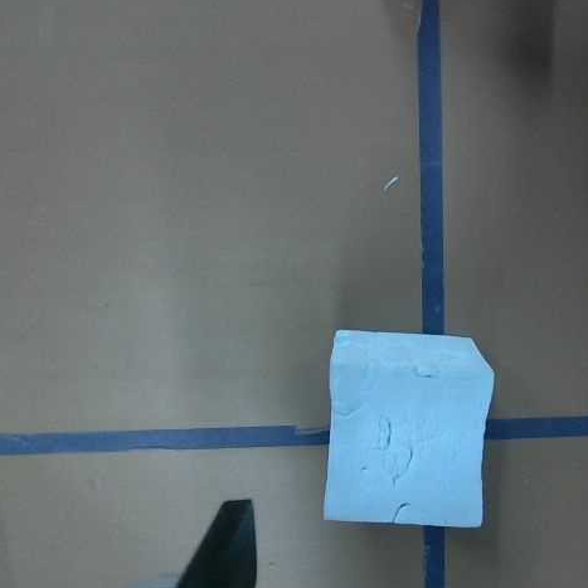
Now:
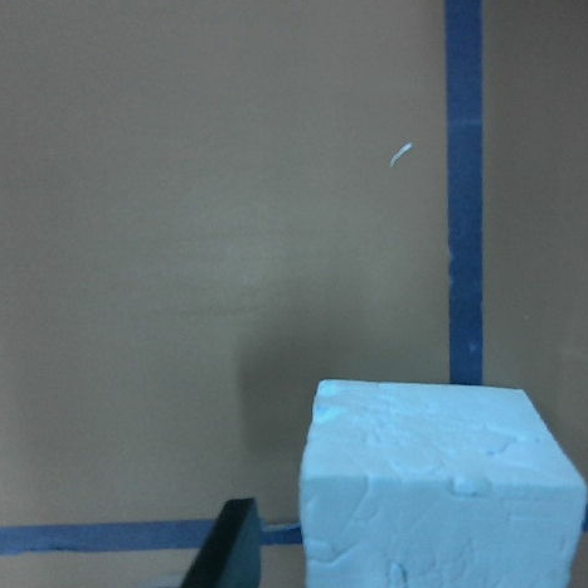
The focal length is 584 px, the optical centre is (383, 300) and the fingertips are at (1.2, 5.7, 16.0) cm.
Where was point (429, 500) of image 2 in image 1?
[403, 379]
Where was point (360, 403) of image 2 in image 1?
[364, 340]
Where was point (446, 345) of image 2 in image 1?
[420, 308]
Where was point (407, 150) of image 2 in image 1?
[395, 180]
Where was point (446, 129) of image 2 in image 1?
[419, 167]
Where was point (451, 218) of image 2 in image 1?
[423, 224]
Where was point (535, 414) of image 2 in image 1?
[475, 348]
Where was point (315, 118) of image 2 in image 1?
[337, 160]
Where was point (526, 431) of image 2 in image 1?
[466, 353]
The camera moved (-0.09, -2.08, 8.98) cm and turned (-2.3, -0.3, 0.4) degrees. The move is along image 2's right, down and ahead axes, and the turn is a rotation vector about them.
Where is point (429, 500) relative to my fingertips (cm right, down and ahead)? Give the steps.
Same point in image 1: (403, 379)
Lens distortion: small
Without the rotation = (403, 379) rotated by (2.3, 0.3, -0.4) degrees = (406, 355)
Shift in y = 355 − 500 = -145 px
Pixels from centre = 355 − 300 = 55 px
Depth = (focal length × move down − pixels from centre × move ahead) / shift = (584 × (-2.08) − 55 × 8.98) / (-145) = (-1214.72 − 493.9) / (-145) = -1708.62 / (-145) = 11.8 cm
Right of the camera = (x − centre x) × depth / focal length = (429 − 383) × 11.8 / 584 = 0.9 cm
Down from the camera = (y − centre y) × depth / focal length = (500 − 300) × 11.8 / 584 = 4.0 cm
Offset = (right, down, depth) − fingertips = (0.9, 4.0, 11.8) − (1.2, 5.7, 16.0) = (-0.3, -1.7, -4.2) cm
If I closed now, would that point be between the fingertips? no
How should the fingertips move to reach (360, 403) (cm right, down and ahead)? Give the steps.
Same point in image 1: (364, 340)
Lens distortion: small
Without the rotation = (364, 340) rotated by (2.3, 0.3, -0.4) degrees = (367, 317)
Shift in y = 317 − 403 = -86 px
Pixels from centre = 317 − 300 = 17 px
Depth = (focal length × move down − pixels from centre × move ahead) / shift = (584 × (-2.08) − 17 × 8.98) / (-86) = (-1214.72 − 152.66) / (-86) = -1367.38 / (-86) = 15.9 cm
Right of the camera = (x − centre x) × depth / focal length = (360 − 383) × 15.9 / 584 = -0.6 cm
Down from the camera = (y − centre y) × depth / focal length = (403 − 300) × 15.9 / 584 = 2.8 cm
Offset = (right, down, depth) − fingertips = (-0.6, 2.8, 15.9) − (1.2, 5.7, 16.0) = (-1.8, -2.9, -0.1) cm
If I closed now, would that point be between the fingertips? no
